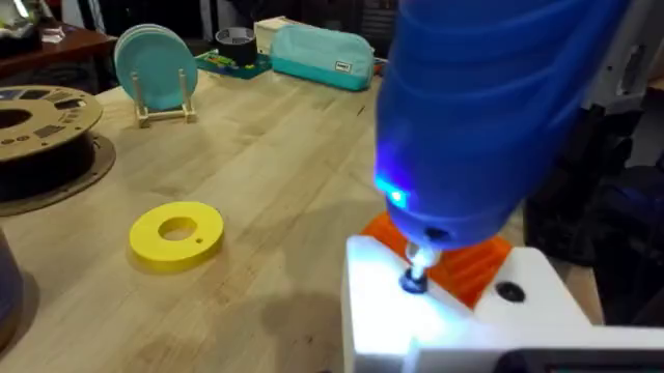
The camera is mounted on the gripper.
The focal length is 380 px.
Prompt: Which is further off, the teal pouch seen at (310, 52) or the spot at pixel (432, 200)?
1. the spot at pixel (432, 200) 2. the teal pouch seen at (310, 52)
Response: 2.

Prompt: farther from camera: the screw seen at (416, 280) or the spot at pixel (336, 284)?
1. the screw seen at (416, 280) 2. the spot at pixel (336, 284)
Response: 2.

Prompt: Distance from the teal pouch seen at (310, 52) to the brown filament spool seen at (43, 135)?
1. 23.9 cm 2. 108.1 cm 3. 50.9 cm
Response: 3.

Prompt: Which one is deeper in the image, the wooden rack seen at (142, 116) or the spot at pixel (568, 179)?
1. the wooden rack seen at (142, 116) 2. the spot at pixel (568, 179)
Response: 1.

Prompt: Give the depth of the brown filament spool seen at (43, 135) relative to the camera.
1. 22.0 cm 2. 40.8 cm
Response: 2.

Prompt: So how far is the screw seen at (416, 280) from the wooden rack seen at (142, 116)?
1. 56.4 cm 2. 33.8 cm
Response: 1.

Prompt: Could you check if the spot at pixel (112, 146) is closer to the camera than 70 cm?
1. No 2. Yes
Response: 2.

